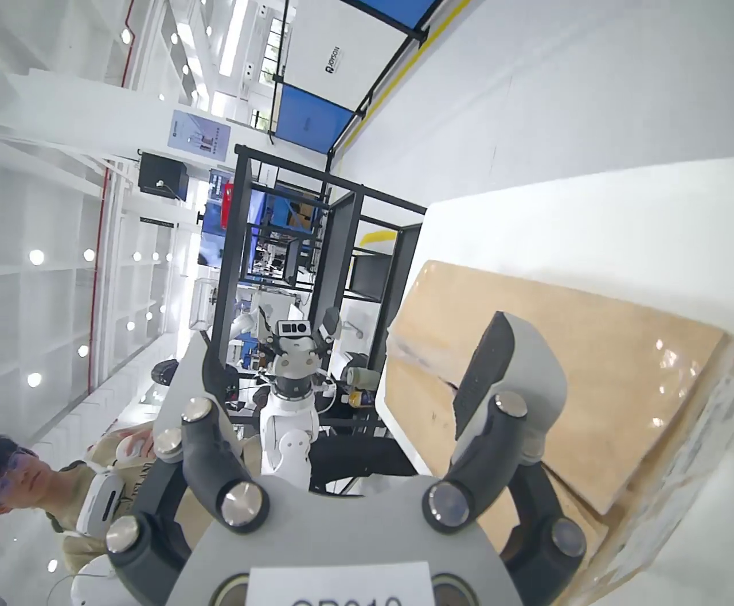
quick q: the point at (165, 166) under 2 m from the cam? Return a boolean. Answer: False
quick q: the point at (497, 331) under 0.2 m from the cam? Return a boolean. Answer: True
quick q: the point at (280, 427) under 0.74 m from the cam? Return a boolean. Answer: True
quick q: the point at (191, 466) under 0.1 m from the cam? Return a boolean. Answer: True
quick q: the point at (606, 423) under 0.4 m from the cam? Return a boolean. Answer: True
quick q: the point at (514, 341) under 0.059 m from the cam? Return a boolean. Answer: False
